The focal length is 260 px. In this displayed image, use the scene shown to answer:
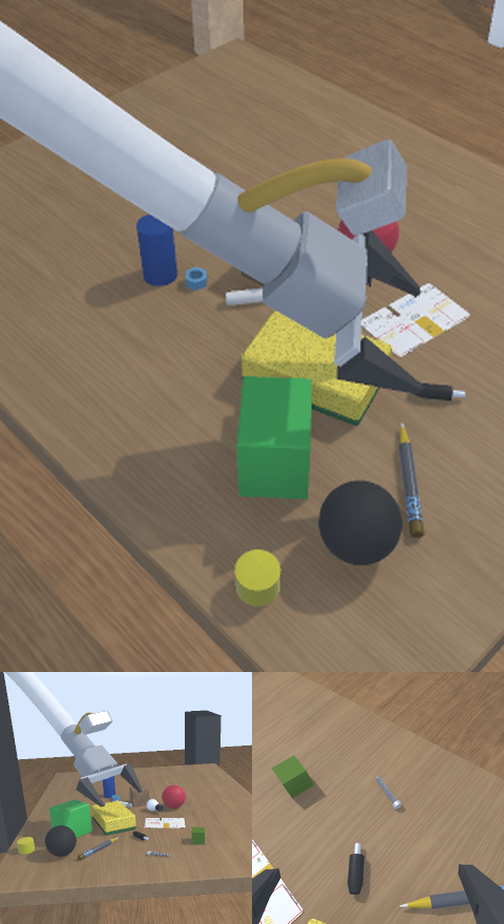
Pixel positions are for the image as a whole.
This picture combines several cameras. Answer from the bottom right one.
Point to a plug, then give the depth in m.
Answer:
(356, 871), 0.206 m

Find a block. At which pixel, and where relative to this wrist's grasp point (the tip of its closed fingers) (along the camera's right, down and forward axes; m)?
(293,776), offset (-0.074, -0.056, 0.112)

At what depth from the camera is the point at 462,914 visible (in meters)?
0.195

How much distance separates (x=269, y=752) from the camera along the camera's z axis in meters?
0.297

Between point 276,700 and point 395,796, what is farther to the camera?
point 276,700

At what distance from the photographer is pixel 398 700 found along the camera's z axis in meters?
1.505

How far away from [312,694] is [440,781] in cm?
20.8

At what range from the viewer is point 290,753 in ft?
0.963

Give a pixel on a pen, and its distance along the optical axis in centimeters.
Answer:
(462, 898), 19.1 centimeters

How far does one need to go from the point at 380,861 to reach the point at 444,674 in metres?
1.640

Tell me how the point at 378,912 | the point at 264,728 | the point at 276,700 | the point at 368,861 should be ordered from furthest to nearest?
the point at 276,700 > the point at 264,728 > the point at 368,861 > the point at 378,912

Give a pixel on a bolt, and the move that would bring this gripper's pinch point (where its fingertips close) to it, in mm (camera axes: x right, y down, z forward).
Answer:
(389, 793), offset (15, -41, 116)

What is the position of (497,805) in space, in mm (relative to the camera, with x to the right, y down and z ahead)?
(110, 7, 239)

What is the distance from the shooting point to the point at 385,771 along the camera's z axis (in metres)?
0.270

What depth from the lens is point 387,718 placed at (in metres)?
1.433

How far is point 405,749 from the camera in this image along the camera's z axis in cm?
28.4

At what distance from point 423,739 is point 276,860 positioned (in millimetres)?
192

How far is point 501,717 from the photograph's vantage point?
1.371 m

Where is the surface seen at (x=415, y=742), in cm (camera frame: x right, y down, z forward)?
(4.1, -6.1, 28.8)

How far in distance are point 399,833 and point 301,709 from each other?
20.8 cm

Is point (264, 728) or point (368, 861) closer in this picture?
point (368, 861)
